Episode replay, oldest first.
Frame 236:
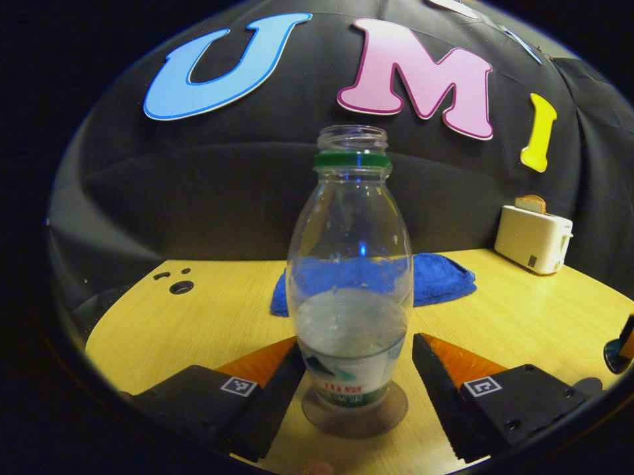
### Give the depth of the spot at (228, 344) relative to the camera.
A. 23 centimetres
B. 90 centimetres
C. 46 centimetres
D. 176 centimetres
A. 23 centimetres

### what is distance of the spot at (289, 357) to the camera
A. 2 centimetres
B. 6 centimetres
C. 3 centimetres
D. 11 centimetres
D. 11 centimetres

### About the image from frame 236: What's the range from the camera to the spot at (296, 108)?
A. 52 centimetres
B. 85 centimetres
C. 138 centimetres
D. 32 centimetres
D. 32 centimetres

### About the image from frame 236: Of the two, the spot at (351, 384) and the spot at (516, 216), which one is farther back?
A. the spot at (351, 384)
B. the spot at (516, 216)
B. the spot at (516, 216)

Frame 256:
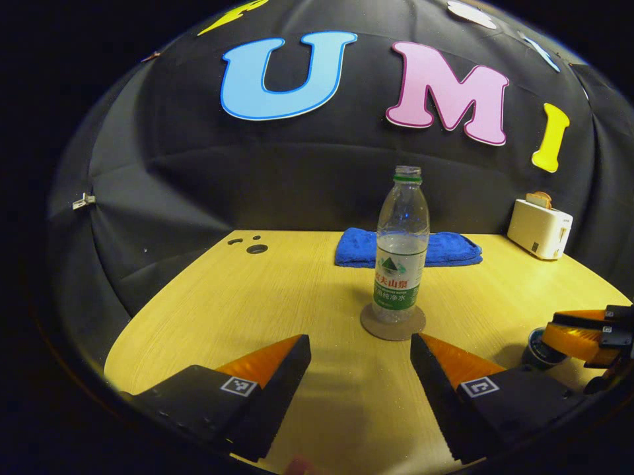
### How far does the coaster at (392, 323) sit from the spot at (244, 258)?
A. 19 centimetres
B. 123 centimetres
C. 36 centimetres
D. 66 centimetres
C. 36 centimetres

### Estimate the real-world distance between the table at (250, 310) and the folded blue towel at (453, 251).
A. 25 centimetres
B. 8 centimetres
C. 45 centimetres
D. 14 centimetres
C. 45 centimetres

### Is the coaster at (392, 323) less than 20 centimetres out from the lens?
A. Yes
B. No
B. No

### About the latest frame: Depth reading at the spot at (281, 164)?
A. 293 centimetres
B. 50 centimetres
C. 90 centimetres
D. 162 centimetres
B. 50 centimetres

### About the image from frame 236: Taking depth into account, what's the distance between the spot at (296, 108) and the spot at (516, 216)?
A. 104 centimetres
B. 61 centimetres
B. 61 centimetres

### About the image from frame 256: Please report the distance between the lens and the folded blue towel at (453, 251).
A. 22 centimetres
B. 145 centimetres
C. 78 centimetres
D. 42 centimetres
D. 42 centimetres

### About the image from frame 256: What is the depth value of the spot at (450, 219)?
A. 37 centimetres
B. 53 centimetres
B. 53 centimetres

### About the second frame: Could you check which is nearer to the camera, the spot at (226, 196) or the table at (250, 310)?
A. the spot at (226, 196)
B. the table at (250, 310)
B. the table at (250, 310)

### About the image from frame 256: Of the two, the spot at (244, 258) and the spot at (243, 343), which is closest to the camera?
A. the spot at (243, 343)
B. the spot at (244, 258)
A. the spot at (243, 343)

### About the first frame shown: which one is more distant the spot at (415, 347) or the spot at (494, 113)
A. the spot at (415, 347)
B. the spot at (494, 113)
B. the spot at (494, 113)

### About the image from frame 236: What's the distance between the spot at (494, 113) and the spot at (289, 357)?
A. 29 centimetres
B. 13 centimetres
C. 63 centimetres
C. 63 centimetres

